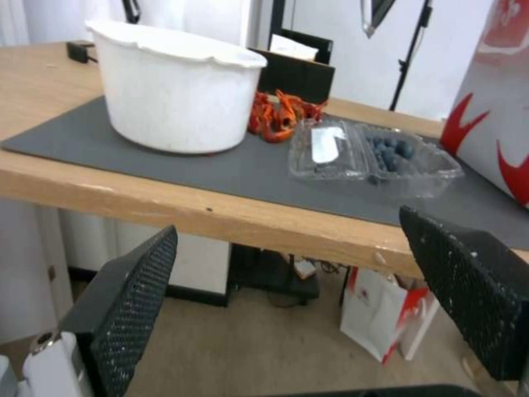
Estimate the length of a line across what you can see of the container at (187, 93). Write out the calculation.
Physical span ≈ 17.9 cm
Opposite edges: (102, 79), (252, 104)
Span in pixels = √((252 − 102)² + (104 − 79)²) = 152 px
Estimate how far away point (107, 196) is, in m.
0.25
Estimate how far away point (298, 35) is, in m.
2.56
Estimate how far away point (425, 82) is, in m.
2.75
